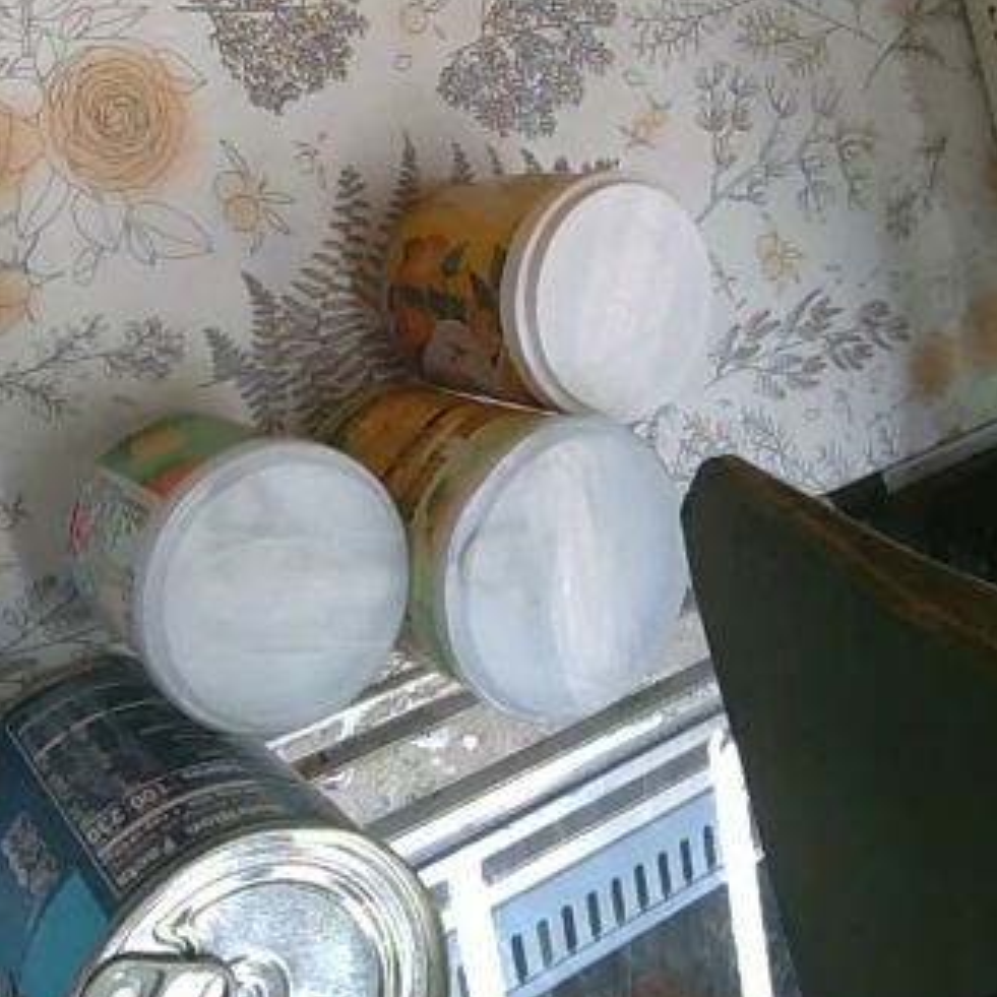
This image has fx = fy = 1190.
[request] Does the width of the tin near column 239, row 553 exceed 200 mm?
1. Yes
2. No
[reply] 2
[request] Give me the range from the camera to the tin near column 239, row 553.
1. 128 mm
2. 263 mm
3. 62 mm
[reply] 2
